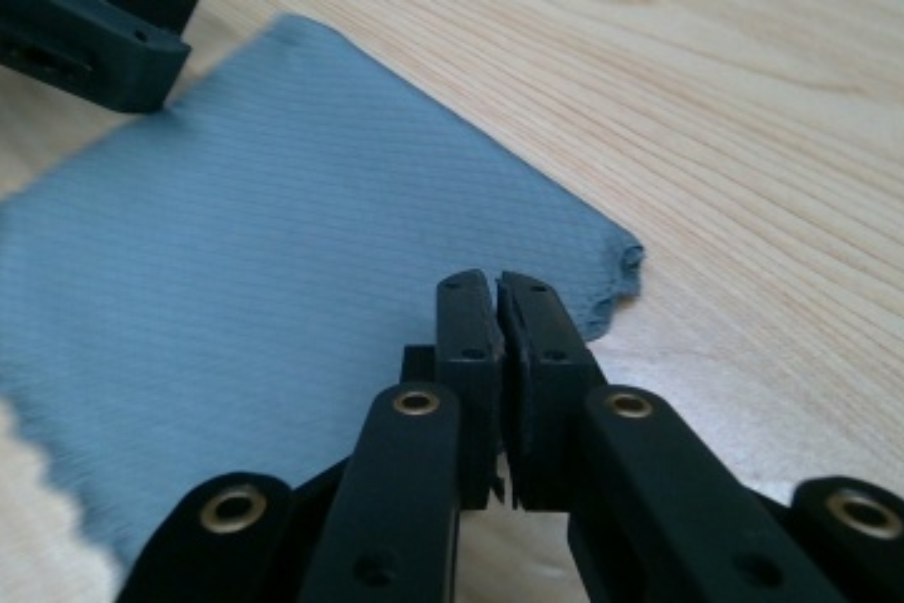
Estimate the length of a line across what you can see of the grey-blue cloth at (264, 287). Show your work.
True span ~ 12.5 cm
Edges: (28, 437), (493, 143)
Apparent span = sqrt((493 - 28)**2 + (437 - 143)**2) = 550 px
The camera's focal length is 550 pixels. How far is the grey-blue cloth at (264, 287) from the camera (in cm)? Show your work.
Distance = focal length * true span / apparent span = 550 * 12.5 / 550 = 12.5 cm
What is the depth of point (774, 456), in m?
0.107
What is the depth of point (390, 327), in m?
0.120
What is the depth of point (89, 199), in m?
0.134
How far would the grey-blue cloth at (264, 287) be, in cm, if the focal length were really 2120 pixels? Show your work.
Distance = focal length * true span / apparent span = 2120 * 12.5 / 550 = 48.2 cm
